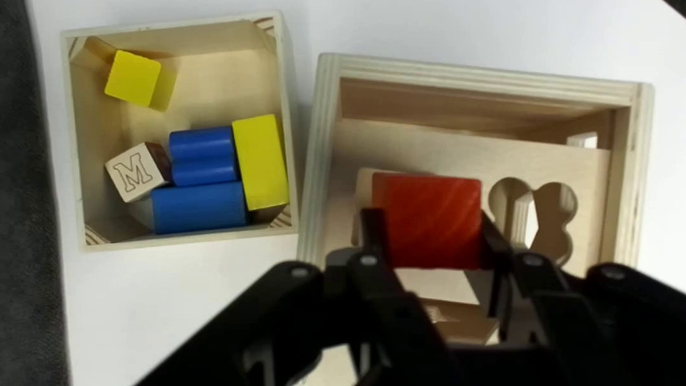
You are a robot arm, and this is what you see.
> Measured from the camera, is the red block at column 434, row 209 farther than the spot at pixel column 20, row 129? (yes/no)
no
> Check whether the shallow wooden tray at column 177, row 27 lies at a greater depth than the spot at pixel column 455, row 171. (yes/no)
yes
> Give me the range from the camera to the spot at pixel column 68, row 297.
33.9 cm
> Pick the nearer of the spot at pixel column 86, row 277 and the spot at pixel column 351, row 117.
the spot at pixel column 351, row 117
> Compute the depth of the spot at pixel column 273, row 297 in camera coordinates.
10.8 cm
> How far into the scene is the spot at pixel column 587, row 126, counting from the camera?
22.7 cm
